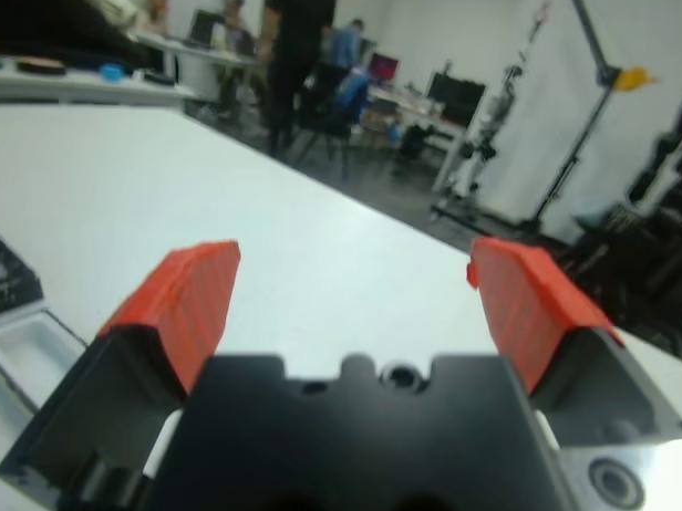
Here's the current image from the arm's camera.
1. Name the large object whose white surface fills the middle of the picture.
A white table
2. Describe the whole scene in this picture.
A dark gripper with two red-orange finger pads is held open over a broad, mostly bare white table. Behind it is a blurry indoor workspace with people, desks and monitors. Black stands or arms are visible near the white wall on the right.
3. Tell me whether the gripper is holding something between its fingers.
No, there is nothing between the gripper's fingers.
4. Tell me if the point at pixel (27, 348) is nearer to the camera than 0.1 meters. Write 1 for yes and 0 for no.
0
